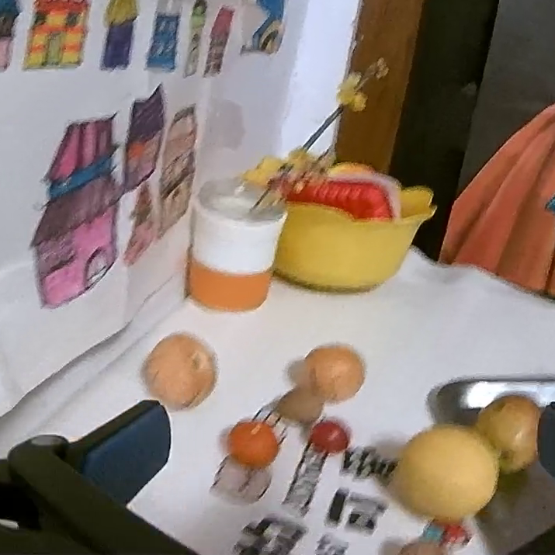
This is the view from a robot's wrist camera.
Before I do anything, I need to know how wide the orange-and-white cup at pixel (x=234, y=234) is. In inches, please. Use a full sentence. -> The width across the orange-and-white cup at pixel (x=234, y=234) works out to 3.0in.
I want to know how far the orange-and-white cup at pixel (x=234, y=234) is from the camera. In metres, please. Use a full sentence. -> The orange-and-white cup at pixel (x=234, y=234) appears at a camera distance of 0.490m.
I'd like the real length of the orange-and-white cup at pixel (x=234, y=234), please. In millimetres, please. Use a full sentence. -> The estimated length of the orange-and-white cup at pixel (x=234, y=234) is 118mm.
